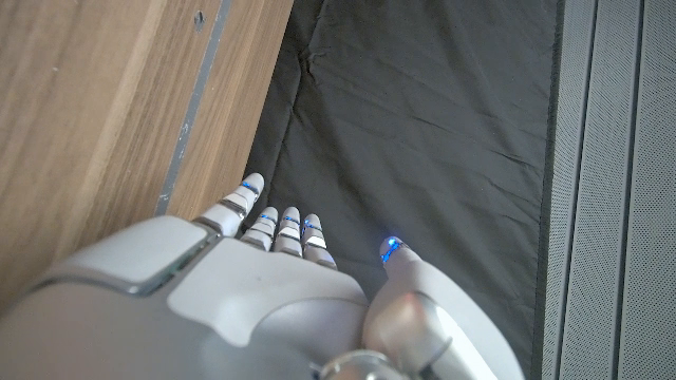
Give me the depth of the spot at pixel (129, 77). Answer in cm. 14.4 centimeters
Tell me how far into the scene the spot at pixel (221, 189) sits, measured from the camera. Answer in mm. 367 millimeters
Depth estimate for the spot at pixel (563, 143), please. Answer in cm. 123.2 centimeters
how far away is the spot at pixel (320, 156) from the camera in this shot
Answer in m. 0.547 meters
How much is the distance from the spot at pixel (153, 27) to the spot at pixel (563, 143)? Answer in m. 1.718 meters
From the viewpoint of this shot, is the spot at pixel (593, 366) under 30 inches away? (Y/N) N
